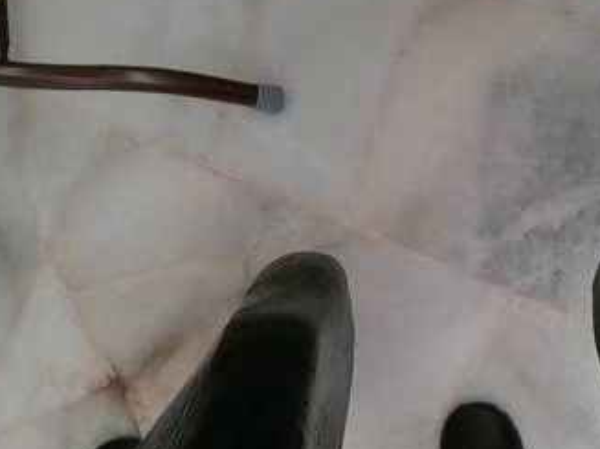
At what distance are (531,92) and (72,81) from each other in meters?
0.397

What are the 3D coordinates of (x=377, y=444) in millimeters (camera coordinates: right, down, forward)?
(68, 192, 644)

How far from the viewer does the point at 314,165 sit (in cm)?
70.3

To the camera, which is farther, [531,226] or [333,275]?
[531,226]

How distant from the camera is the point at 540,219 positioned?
2.092ft

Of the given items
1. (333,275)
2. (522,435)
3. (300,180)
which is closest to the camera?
(333,275)

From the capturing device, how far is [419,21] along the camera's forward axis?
70.0cm

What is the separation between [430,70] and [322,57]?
10.6cm

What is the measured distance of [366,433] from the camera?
0.649 meters

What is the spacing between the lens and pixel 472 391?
629mm

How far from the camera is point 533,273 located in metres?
0.631

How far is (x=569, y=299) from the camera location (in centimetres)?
62.0

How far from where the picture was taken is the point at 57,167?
775 mm

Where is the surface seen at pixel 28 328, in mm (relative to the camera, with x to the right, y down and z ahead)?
(-259, 102, 753)

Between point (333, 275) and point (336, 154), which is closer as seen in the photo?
point (333, 275)

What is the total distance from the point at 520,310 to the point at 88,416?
410 millimetres

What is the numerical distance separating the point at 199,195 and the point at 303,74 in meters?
0.153

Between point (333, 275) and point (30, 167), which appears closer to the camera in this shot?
point (333, 275)

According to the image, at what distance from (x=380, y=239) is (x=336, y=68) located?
17.1 cm

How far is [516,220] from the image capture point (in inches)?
25.31

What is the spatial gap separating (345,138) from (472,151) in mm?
119

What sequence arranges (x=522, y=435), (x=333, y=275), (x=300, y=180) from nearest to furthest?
(x=333, y=275) < (x=522, y=435) < (x=300, y=180)

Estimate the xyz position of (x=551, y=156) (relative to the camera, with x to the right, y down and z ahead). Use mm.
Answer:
(224, -60, 644)
